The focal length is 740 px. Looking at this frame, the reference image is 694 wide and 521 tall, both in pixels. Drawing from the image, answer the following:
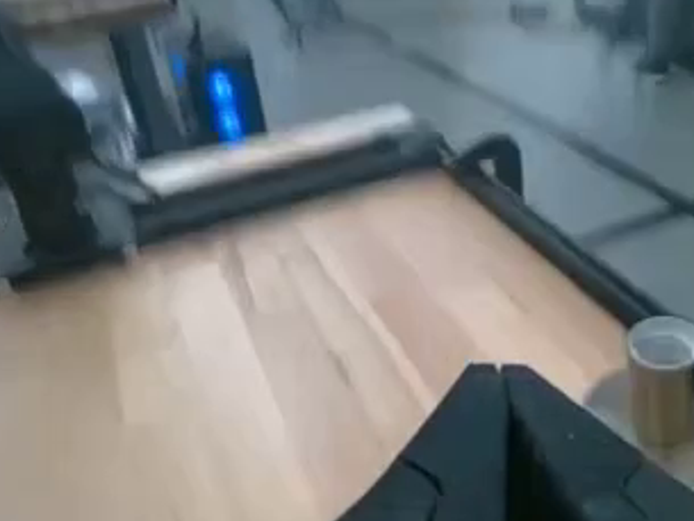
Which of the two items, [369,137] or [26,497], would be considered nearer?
[26,497]

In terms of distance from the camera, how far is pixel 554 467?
74 mm

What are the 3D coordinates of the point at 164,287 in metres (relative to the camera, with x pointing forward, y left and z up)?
(0.647, 0.151, -0.024)

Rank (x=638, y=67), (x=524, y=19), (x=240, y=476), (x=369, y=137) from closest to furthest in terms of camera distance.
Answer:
(x=240, y=476)
(x=369, y=137)
(x=638, y=67)
(x=524, y=19)

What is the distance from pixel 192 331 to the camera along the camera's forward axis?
587 millimetres

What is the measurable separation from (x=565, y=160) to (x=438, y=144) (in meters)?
1.922

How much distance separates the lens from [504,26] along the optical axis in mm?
4065

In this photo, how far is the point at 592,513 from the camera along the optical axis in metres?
0.062

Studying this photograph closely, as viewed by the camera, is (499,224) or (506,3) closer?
(499,224)

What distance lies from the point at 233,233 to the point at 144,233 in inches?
3.24

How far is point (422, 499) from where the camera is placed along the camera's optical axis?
0.065 meters

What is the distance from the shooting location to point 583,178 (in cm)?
242.7

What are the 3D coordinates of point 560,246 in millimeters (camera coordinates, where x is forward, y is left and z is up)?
(584, -175, 11)

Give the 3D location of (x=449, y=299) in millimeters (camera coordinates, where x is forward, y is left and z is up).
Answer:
(569, -81, -30)

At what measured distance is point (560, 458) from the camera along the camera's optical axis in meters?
0.073

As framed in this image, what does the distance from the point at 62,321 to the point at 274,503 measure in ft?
0.951

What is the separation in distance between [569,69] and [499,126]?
730mm

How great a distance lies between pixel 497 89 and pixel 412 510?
3.349 meters

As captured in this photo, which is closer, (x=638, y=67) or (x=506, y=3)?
(x=638, y=67)

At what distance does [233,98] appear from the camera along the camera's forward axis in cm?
263.8

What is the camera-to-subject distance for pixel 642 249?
2.016 metres

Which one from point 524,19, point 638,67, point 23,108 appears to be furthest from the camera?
point 524,19

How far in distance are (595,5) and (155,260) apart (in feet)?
12.702
